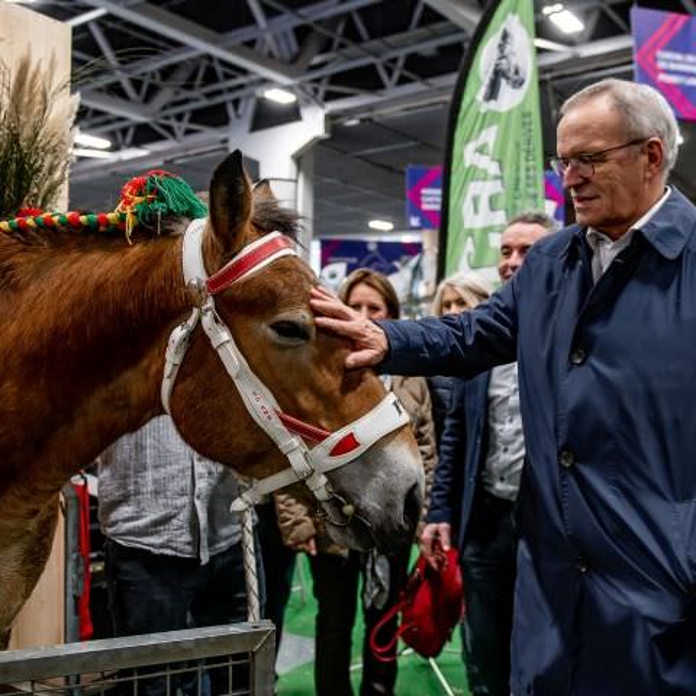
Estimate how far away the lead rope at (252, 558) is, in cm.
132.6
